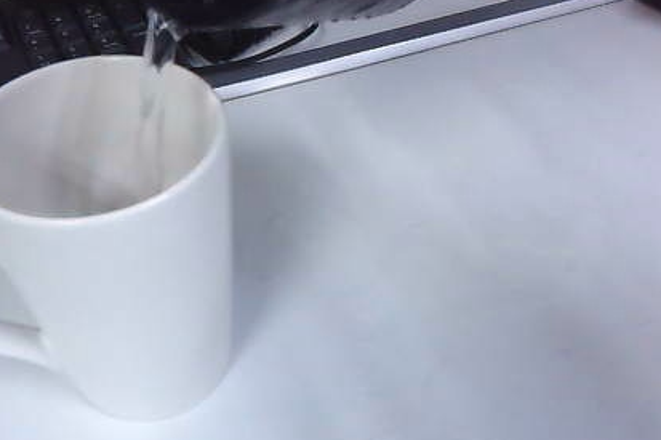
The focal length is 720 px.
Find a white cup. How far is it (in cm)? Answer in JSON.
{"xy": [116, 250], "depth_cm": 20.9}
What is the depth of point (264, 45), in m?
0.469
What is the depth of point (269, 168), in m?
0.396
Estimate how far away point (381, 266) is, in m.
0.344
